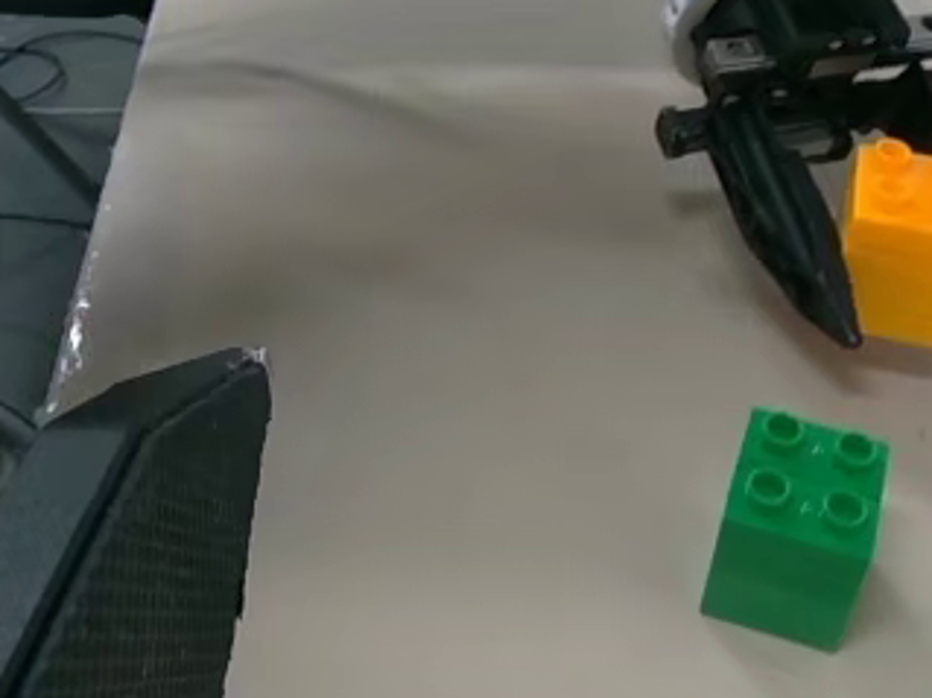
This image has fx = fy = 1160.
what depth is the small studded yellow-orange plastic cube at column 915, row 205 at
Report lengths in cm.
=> 28.9 cm
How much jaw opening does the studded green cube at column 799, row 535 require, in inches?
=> 1.1 in
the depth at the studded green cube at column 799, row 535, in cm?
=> 22.7 cm
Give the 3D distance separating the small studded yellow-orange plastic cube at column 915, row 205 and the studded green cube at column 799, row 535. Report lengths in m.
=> 0.102 m
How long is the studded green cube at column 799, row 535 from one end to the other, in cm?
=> 4.6 cm
